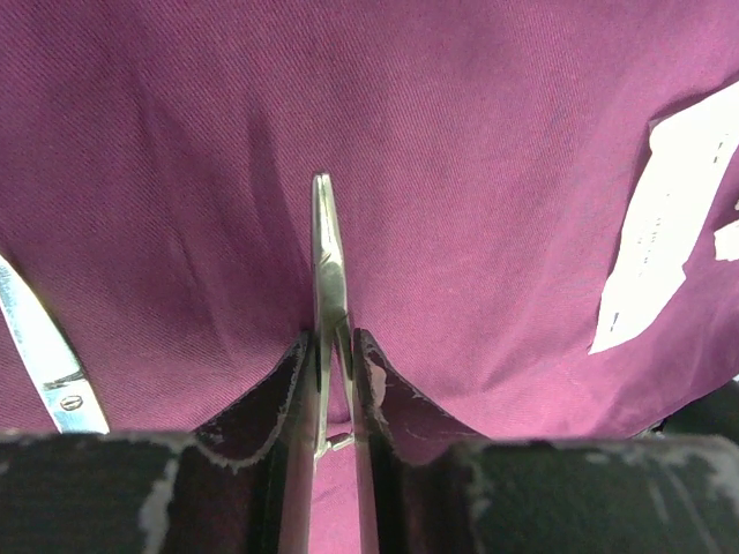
What depth would a depth sensor at the camera report for the spot at (x=498, y=151)? Round it. 6 inches
Of the spot at (x=415, y=28) and the spot at (x=111, y=60), is the latter farther from the camera? Yes or no? no
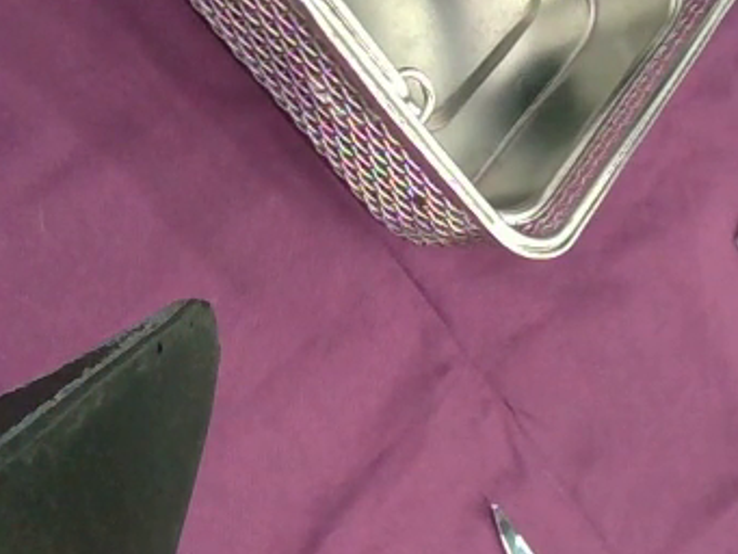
What depth would a depth sensor at the camera report for the spot at (x=702, y=446)? Round it. 17 inches
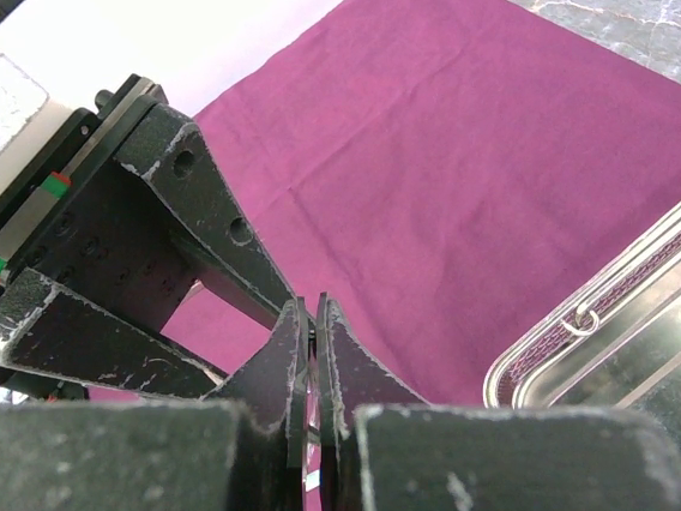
What depth would a depth sensor at the camera report for the spot at (x=378, y=67)? Round it. 23 inches
